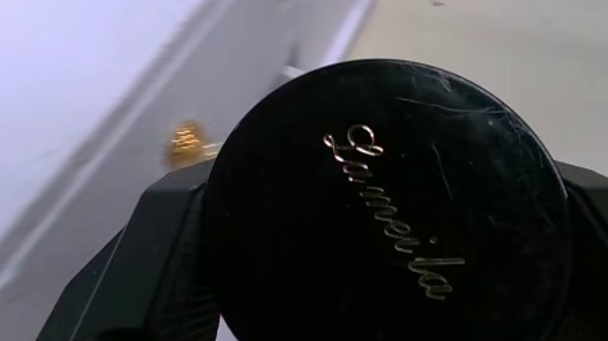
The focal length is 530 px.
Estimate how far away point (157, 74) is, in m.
0.133
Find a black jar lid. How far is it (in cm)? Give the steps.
Location: (391, 239)
Endpoints: (214, 268), (565, 209)
Apparent size = √((565 − 214)² + (268 − 209)²) = 356 px
Actual size ≈ 4.7 cm
Depth = focal length × actual size / apparent size = 530 × 4.7 / 356 = 7.0 cm
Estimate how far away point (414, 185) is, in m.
0.070
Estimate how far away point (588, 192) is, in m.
0.072
